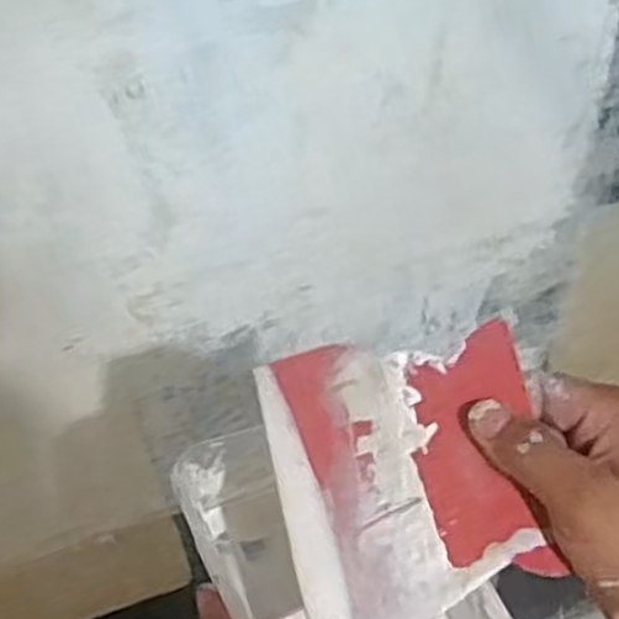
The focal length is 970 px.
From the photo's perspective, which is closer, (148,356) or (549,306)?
(148,356)

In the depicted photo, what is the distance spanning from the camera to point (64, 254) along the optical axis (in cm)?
69.4

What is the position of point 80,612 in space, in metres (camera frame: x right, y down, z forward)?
(-0.233, 0.309, 0.989)

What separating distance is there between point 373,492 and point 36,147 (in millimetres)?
346

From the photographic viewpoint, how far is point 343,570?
38.2 cm

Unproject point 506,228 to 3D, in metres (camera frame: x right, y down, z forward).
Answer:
(0.167, -0.067, 0.834)

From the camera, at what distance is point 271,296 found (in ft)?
2.588

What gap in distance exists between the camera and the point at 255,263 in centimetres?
76.0

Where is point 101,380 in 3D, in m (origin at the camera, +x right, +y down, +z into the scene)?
(-0.161, 0.058, 0.789)

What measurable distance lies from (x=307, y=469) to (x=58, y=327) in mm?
389

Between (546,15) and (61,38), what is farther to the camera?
(546,15)

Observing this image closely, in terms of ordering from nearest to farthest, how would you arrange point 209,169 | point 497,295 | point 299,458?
1. point 299,458
2. point 209,169
3. point 497,295

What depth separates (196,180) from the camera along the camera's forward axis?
685 millimetres

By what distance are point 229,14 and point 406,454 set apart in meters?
0.330

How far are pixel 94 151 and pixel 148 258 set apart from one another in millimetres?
97

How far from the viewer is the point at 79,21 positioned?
1.914ft

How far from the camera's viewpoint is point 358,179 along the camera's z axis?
734mm

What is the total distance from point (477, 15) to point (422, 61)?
0.045 meters

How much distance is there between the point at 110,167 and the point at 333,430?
31.5cm

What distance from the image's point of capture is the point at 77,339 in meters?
0.751

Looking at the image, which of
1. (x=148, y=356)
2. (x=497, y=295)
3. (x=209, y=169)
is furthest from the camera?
(x=497, y=295)

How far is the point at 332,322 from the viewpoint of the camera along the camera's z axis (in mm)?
827

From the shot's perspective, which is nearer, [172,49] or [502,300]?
[172,49]
